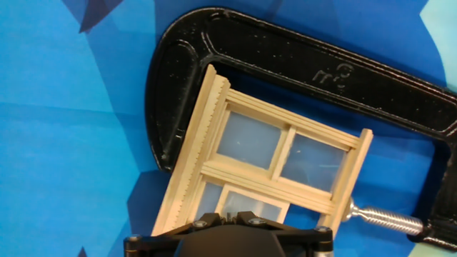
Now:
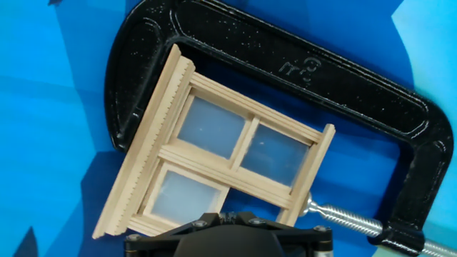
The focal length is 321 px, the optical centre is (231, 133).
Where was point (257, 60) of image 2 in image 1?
[290, 71]
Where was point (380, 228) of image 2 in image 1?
[420, 226]
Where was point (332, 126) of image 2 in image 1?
[369, 130]
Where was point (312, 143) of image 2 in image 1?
[350, 148]
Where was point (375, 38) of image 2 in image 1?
[405, 38]
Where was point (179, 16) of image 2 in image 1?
[210, 34]
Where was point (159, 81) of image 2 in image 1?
[198, 102]
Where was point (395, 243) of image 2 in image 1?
[437, 239]
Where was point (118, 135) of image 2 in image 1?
[162, 157]
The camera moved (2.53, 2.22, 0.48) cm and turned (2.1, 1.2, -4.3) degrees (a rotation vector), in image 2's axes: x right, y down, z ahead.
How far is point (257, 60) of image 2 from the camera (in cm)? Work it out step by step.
In image 1: (290, 71)
Lens distortion: small
Corrected for the turn = (290, 71) rotated by (-2.1, -1.2, 4.3) degrees = (287, 88)
Disparity in x = 287 − 257 = 30 px
Pixels from centre = 287 − 231 = 56 px
Depth = (focal length × move right − pixels from centre × move ahead) ÷ disparity = (321 × 2.53 − 56 × 0.48) ÷ 30 = (812.13 − 26.88) ÷ 30 = 785.25 ÷ 30 = 26.2 cm
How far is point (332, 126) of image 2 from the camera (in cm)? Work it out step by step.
In image 1: (369, 130)
Lens distortion: small
Corrected for the turn = (369, 130) rotated by (-2.1, -1.2, 4.3) degrees = (361, 152)
Disparity in x = 361 − 332 = 29 px
Pixels from centre = 361 − 231 = 130 px
Depth = (focal length × move right − pixels from centre × move ahead) ÷ disparity = (321 × 2.53 − 130 × 0.48) ÷ 29 = (812.13 − 62.4) ÷ 29 = 749.73 ÷ 29 = 25.9 cm
